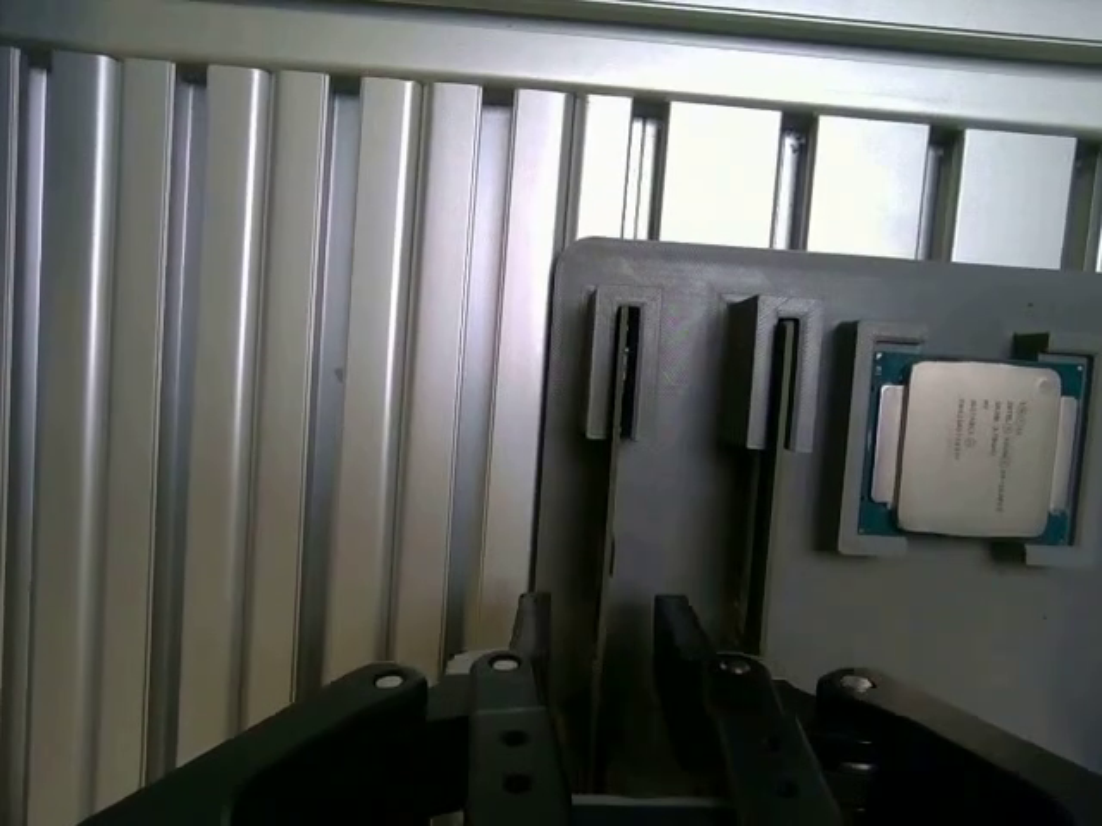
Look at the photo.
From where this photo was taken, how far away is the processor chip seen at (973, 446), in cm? 16.1 cm
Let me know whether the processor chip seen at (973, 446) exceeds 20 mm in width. yes
